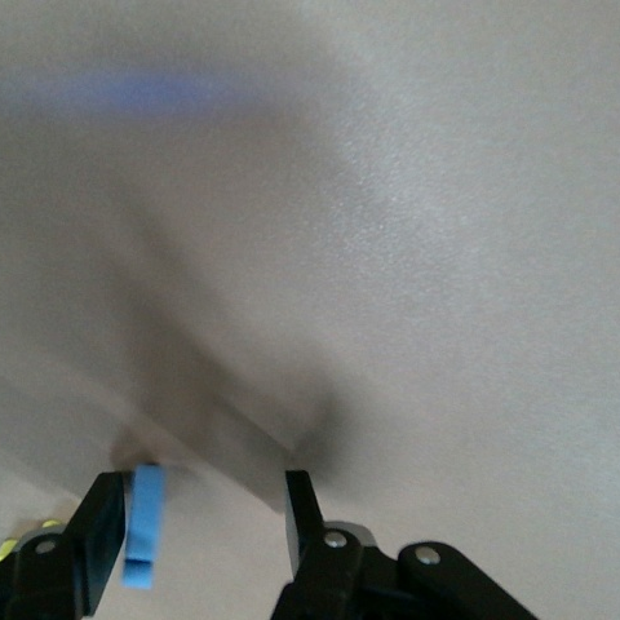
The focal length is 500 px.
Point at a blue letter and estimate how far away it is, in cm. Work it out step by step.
Position in the image: (144, 523)
Edges: (137, 586), (151, 466)
Size in pixels = √((151 - 137)² + (586 - 466)²) = 121 px
Actual size ≈ 3.4 cm
Depth = focal length × actual size / size in pixels = 500 × 3.4 / 121 = 14.0 cm
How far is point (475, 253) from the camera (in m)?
0.13
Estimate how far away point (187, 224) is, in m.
0.13
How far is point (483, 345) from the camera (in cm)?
13.9
